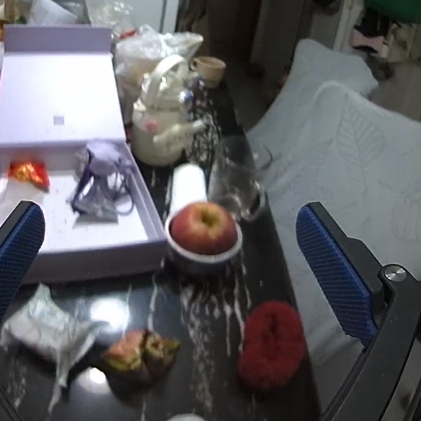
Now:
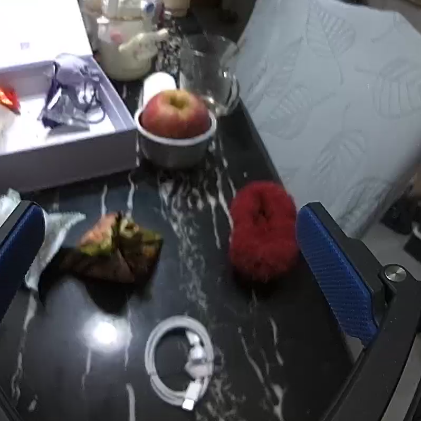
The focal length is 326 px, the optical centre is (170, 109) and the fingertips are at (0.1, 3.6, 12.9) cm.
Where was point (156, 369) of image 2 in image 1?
out of view
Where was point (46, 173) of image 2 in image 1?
[74, 267]
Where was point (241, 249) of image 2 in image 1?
[249, 366]
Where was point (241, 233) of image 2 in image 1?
[251, 353]
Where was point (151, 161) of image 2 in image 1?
[175, 264]
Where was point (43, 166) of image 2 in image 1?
[73, 264]
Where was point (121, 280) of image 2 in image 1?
[140, 380]
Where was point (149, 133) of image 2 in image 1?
[178, 246]
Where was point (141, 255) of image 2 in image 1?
[161, 363]
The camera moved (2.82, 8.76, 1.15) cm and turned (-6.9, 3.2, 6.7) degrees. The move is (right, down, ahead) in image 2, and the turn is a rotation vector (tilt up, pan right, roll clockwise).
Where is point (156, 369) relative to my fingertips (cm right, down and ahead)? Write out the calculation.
Match in image 1: out of view, so can't triangulate
Depth: about 19.0 cm
Right of the camera: about -1.1 cm
Down from the camera: about 19.8 cm
Offset = (right, down, depth) - fingertips = (-1.1, 19.8, 19.0) - (0.1, 3.6, 12.9) = (-1.2, 16.2, 6.1) cm
Would closing now pinch that exact spot? no
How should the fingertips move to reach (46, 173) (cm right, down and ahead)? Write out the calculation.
Match in image 1: (74, 267)
Lens distortion: too large to triangulate
Depth: about 34.0 cm
Right of the camera: about -13.8 cm
Down from the camera: about 7.1 cm
Offset = (right, down, depth) - fingertips = (-13.8, 7.1, 34.0) - (0.1, 3.6, 12.9) = (-13.9, 3.5, 21.1) cm
Would closing now pinch that exact spot? no
